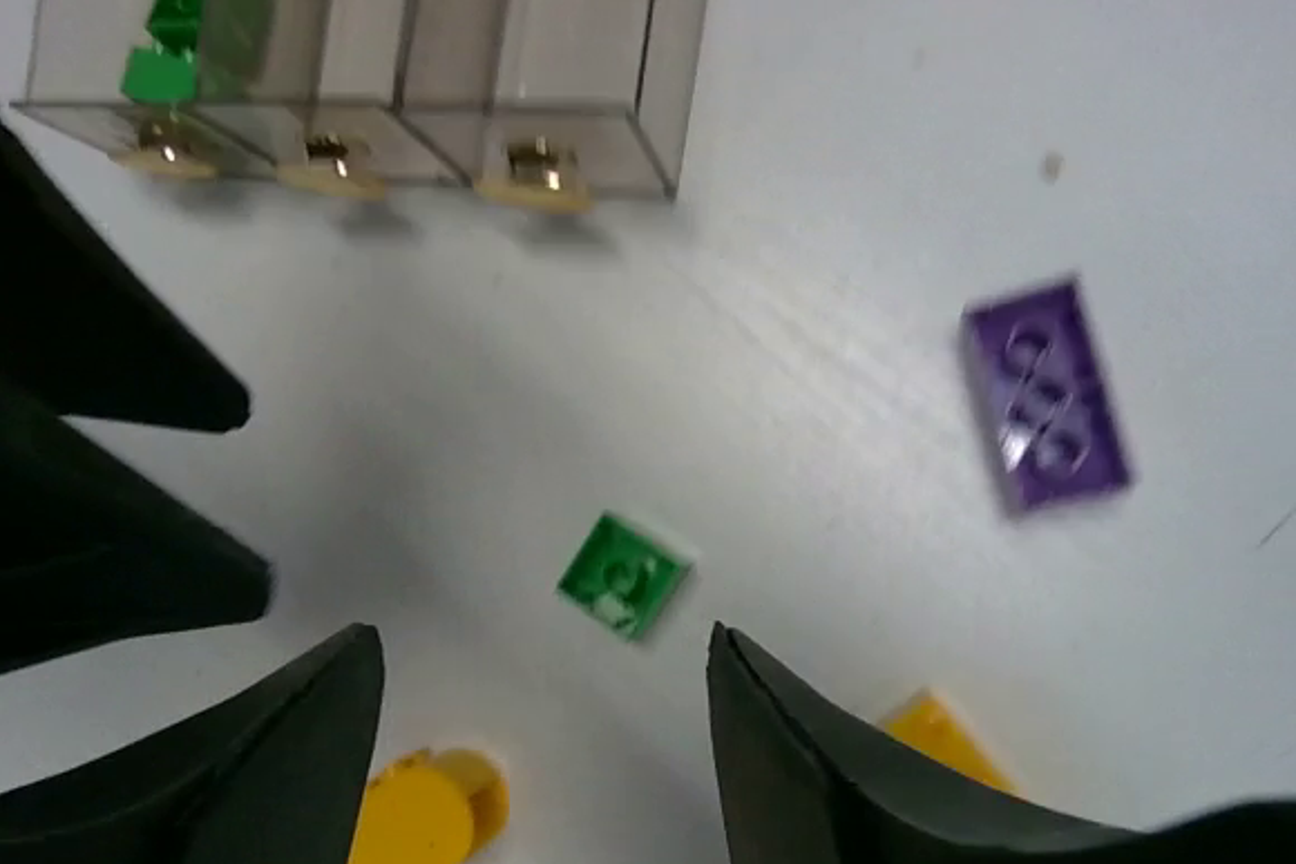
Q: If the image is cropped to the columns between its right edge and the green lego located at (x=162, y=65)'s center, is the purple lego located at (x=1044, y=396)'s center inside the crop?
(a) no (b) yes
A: b
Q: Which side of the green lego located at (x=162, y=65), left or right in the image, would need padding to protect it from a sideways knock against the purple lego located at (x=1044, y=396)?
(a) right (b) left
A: a
